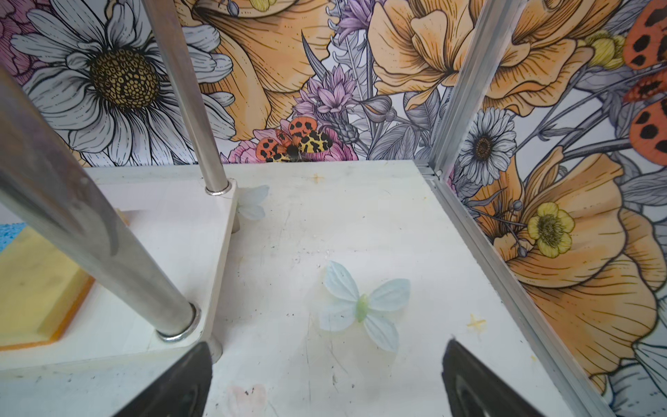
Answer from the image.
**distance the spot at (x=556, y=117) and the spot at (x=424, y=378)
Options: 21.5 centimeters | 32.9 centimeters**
32.9 centimeters

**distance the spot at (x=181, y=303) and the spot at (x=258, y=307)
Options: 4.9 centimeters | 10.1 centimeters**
10.1 centimeters

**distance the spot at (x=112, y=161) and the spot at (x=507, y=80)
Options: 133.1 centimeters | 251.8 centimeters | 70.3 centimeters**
70.3 centimeters

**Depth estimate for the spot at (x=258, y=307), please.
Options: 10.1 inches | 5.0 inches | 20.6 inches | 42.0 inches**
10.1 inches

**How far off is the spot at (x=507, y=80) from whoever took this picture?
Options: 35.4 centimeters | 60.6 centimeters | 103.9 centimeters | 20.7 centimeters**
35.4 centimeters

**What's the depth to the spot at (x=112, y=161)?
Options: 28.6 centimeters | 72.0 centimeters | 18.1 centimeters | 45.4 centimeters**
45.4 centimeters

